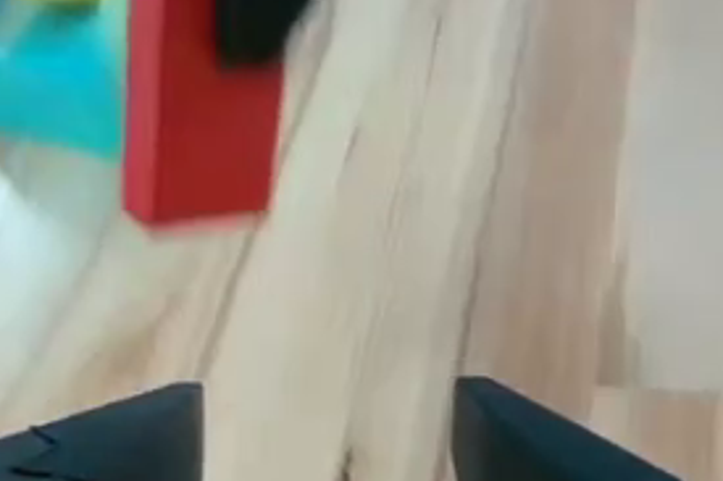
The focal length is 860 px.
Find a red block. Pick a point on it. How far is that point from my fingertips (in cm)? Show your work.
Where the fingertips would meet: at (324, 420), depth ~ 11.0 cm
Red block: at (203, 106), depth ~ 17.1 cm
Ahead = object depth - fingertip depth = 17.1 - 11.0 = 6.1 cm
Right of the fingertips ~ -1.8 cm
Down from the fingertips ~ -5.2 cm
Distance = sqrt(ahead**2 + right**2 + down**2) = sqrt(6.1**2 + (-1.8)**2 + (-5.2)**2) = 8.2 cm
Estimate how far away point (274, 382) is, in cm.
24.9
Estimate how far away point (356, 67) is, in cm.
31.3
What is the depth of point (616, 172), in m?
0.236
